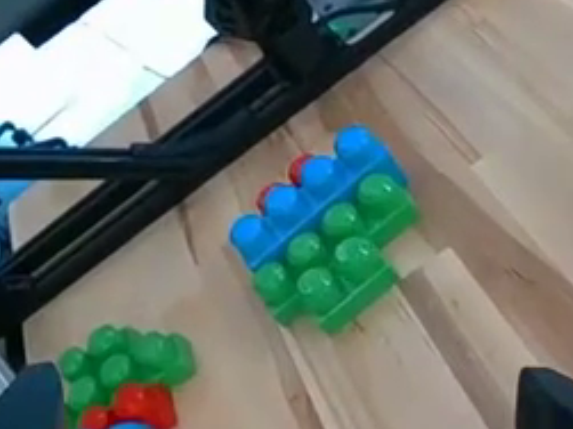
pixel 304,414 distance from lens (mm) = 476
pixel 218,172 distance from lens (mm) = 673
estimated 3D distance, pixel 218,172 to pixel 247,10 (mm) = 152
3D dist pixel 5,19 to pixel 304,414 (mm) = 730
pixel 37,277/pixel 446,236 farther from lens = pixel 37,277
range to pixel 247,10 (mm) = 583
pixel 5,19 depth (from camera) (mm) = 980
